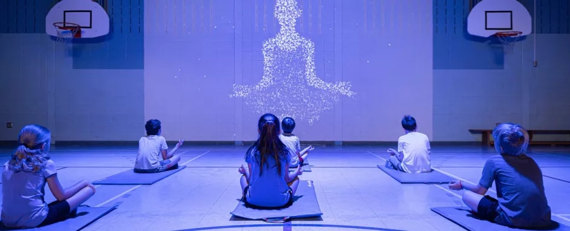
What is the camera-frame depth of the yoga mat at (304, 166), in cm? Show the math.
Opposite edges: (289, 169), (311, 169)
Actual size across the view: about 34.8 cm
Size in pixels = 311 - 289 = 22 px
Focal length: about 410 px
Distance = focal length * actual size / size in pixels = 410 * 34.8 / 22 = 648.5 cm
